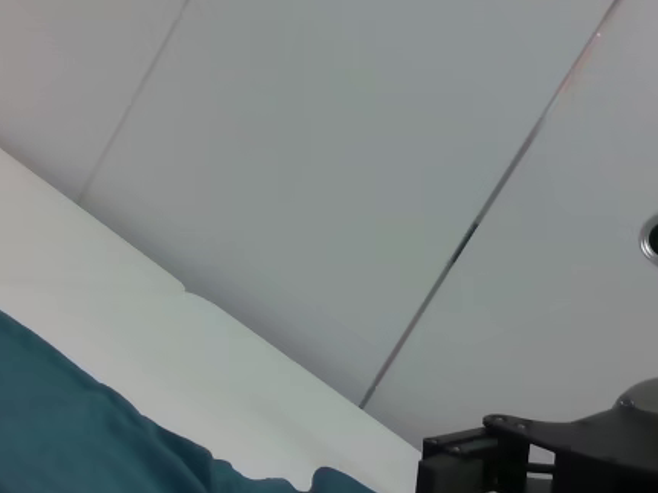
Input: Could you estimate how far the surface at [409, 287] is from the camera in inches? Digits only.
Output: 34.9
Input: What distance separates the pale panelled wall at [400, 57] from the camera in inches? Digits only.
Output: 35.2
Input: depth from camera for the surface at [46, 217]
[inches] Digits only.
Output: 33.7
Input: farther from camera: the surface at [60, 331] or the surface at [98, 235]?
Output: surface at [98, 235]
Input: Give the depth of the surface at [567, 84] relative to the camera. [inches] Digits only.
Output: 33.6
Input: Find the depth of the surface at [272, 8]. [inches] Digits only.
Output: 36.7
Input: From this vantage point, how far off is the surface at [356, 360] in inches? Digits only.
Output: 35.4
